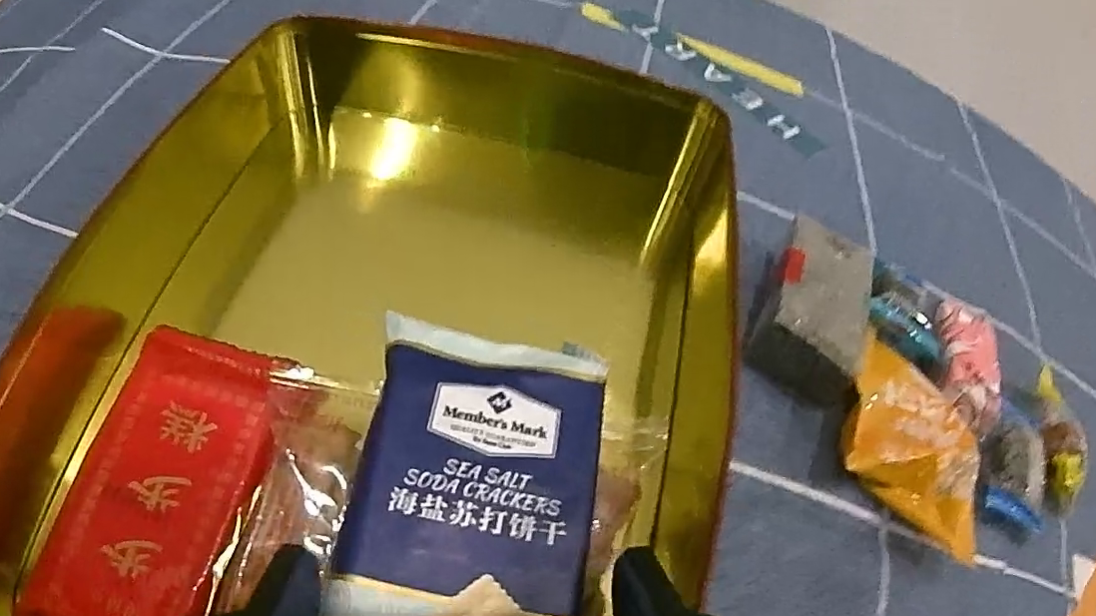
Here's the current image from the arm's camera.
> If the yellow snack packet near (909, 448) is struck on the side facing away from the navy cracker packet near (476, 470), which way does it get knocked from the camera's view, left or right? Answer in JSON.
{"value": "left"}
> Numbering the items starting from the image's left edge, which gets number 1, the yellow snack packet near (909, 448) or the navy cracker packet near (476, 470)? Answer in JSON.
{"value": "the navy cracker packet"}
